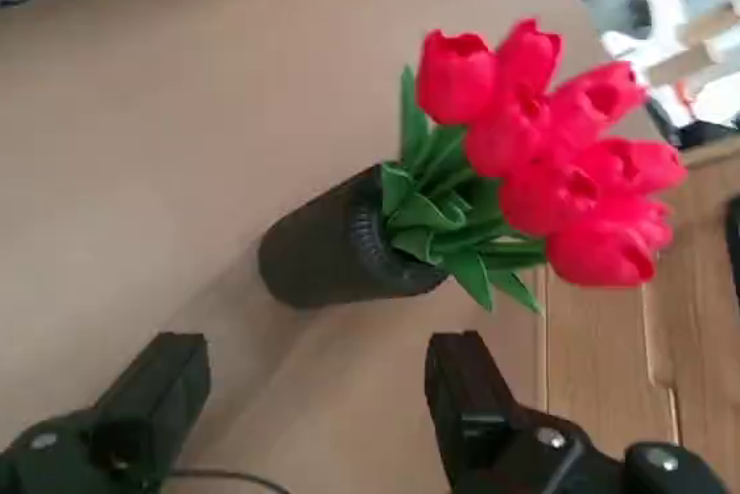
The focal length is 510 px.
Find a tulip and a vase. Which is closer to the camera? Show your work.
Tulip: at (454, 83), depth ≈ 21.9 cm
Vase: at (329, 255), depth ≈ 35.8 cm
Compare the depths: 21.9 < 35.8
Closer to the camera: tulip
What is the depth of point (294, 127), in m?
0.54
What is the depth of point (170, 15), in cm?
51.0
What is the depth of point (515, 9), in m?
0.77
